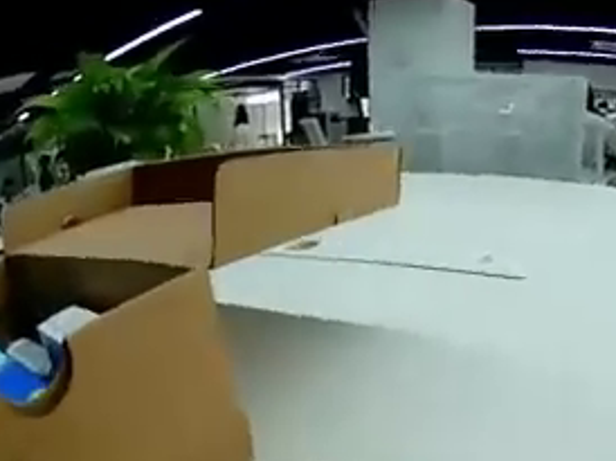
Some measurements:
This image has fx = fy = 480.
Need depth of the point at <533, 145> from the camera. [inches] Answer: 37.8 inches
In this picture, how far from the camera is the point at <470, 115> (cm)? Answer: 105.3 centimeters
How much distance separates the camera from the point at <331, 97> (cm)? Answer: 528.7 centimeters
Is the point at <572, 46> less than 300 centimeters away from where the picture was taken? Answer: no
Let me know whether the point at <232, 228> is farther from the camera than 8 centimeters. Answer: yes
